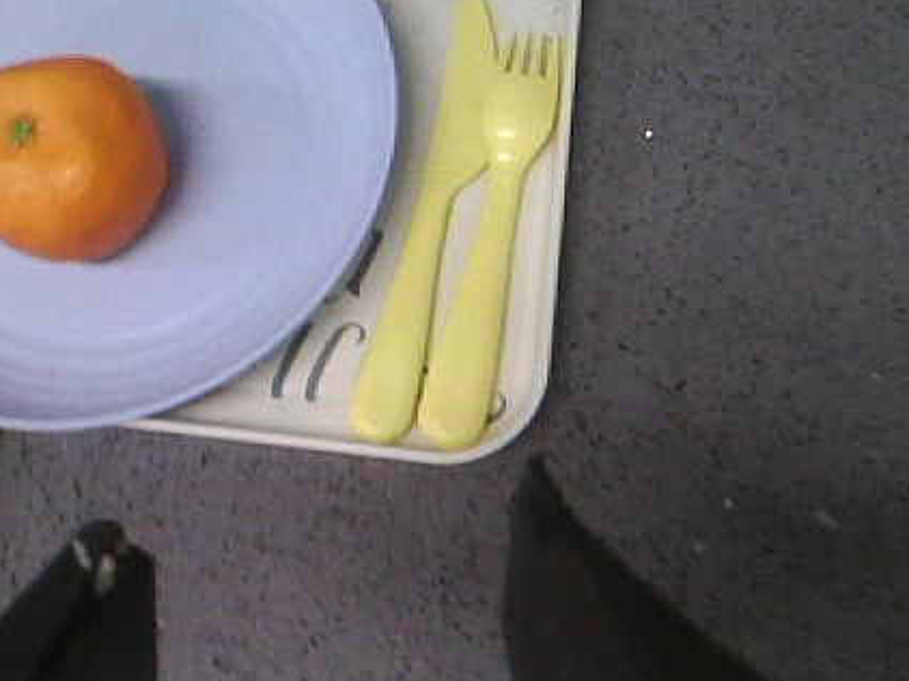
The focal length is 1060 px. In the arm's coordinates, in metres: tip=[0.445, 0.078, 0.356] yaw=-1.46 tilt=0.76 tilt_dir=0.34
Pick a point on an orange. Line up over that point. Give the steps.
Orange: at (57, 162)
Spot straight below the gripper: (487, 671)
Offset right in the image ≈ -0.118 m
Offset up in the image ≈ 0.152 m
Image right, in the arm's axes = (cos(yaw), sin(yaw)) = (cos(-1.46), sin(-1.46)) = (0.111, -0.994)
Image up, in the arm's axes = (-sin(yaw), cos(yaw)) = (0.994, 0.111)
Move = offset right * image right + offset up * image up = -0.118 * (0.111, -0.994) + 0.152 * (0.994, 0.111) = (0.138, 0.134) m
Goal = tip + move = (0.445, 0.078) + (0.138, 0.134) = (0.583, 0.212) m
Distance to move = sqrt(0.138^2 + 0.134^2) = 0.192 m
Lined up before the move (within 0.02 m)? 0.192 >= 0.02, so no
